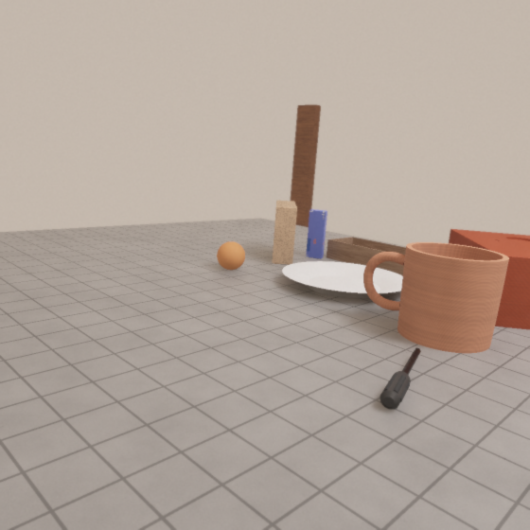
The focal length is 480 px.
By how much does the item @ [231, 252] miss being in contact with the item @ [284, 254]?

6.3 cm

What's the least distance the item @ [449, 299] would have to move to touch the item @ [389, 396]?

3.2 cm

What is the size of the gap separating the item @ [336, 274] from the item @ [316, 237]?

9.3 cm

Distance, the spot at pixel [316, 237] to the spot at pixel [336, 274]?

13.5 cm

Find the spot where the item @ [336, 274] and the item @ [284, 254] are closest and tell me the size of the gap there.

4.7 cm

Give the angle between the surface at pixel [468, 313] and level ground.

88 deg

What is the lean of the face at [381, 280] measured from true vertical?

68 deg

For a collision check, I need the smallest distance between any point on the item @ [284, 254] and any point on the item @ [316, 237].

2.4 cm

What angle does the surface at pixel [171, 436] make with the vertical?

90 deg

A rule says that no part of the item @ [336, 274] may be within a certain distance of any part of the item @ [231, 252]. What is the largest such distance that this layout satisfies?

6.1 cm

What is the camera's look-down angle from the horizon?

13 deg

